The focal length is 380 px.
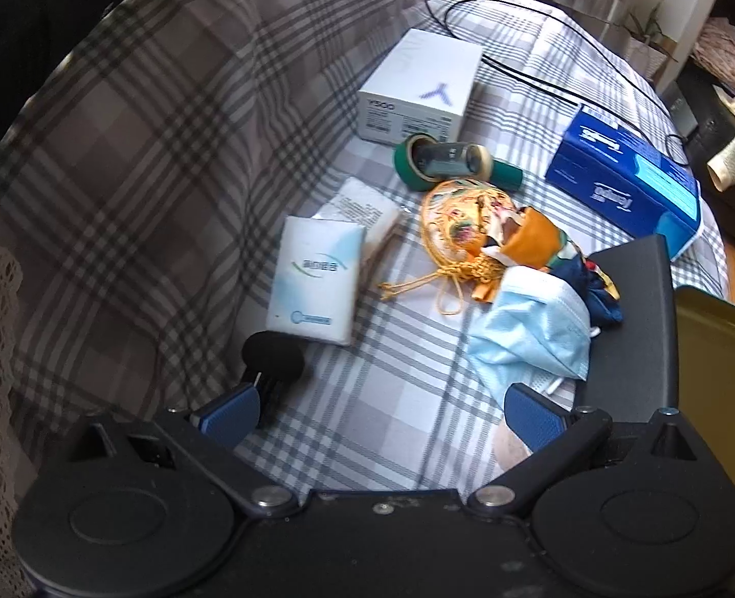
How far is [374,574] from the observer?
44mm

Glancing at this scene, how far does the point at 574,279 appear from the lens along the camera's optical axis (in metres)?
0.210

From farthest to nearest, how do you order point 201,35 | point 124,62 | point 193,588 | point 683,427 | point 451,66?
1. point 451,66
2. point 201,35
3. point 124,62
4. point 683,427
5. point 193,588

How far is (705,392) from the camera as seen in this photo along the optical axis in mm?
229

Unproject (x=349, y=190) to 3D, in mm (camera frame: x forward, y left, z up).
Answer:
(274, 13, 79)

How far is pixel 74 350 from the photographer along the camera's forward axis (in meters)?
0.172

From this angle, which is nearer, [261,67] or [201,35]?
[201,35]

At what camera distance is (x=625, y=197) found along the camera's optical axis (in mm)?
282

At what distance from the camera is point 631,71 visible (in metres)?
0.524

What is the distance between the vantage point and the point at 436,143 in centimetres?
29.2

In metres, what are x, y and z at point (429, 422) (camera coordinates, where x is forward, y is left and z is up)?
(0.226, -0.038, -0.076)

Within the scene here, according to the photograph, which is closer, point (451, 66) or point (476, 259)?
point (476, 259)

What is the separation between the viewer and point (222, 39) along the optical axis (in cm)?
19.3

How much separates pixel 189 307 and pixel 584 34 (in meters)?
0.802

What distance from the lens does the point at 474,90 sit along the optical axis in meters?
0.409

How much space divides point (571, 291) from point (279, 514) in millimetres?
212

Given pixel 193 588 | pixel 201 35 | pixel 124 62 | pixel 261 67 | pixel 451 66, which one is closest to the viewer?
pixel 193 588

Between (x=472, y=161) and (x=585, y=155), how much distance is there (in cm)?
11.3

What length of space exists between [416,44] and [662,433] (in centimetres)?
42.8

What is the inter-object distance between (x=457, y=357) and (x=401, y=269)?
76 millimetres

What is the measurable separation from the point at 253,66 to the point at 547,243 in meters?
0.226

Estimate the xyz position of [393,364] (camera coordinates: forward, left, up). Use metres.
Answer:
(0.244, -0.016, -0.042)

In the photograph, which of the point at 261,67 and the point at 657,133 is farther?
the point at 657,133
